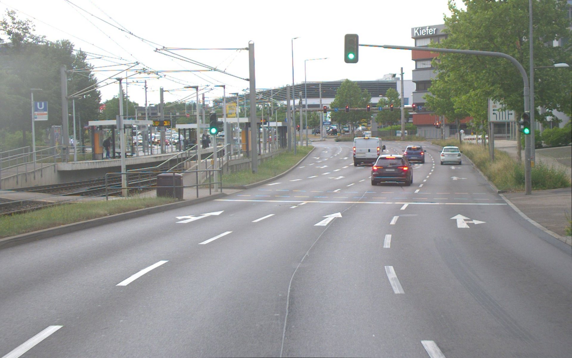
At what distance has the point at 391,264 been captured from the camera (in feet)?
49.6

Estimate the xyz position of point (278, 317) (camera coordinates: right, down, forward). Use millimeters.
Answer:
(-54, 1380, 9984)

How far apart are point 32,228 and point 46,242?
1471 millimetres

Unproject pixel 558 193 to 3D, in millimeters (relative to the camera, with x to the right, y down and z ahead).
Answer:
(9962, 668, 37106)

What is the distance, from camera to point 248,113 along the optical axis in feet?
206

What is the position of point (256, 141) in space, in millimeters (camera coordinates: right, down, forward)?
(-1837, -2244, 67616)

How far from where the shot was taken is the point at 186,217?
2506cm

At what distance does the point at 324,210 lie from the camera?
29.1 m

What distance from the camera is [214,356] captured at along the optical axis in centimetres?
794

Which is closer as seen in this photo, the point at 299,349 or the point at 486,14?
the point at 299,349

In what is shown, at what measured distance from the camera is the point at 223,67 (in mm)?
57255

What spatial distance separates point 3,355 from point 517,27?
134ft

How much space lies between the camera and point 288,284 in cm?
1256

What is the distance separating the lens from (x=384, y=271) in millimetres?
14158

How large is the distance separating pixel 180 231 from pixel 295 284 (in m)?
8.73

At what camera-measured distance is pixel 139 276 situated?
1325 centimetres

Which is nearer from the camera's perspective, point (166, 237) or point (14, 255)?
point (14, 255)

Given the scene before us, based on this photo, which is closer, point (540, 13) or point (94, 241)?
point (94, 241)

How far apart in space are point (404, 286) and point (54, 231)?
878 centimetres

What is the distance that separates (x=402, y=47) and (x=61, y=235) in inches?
812

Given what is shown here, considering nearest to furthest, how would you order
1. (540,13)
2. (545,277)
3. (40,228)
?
(545,277)
(40,228)
(540,13)

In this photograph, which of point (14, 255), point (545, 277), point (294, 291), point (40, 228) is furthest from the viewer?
point (40, 228)

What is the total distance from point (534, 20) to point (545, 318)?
37.4m
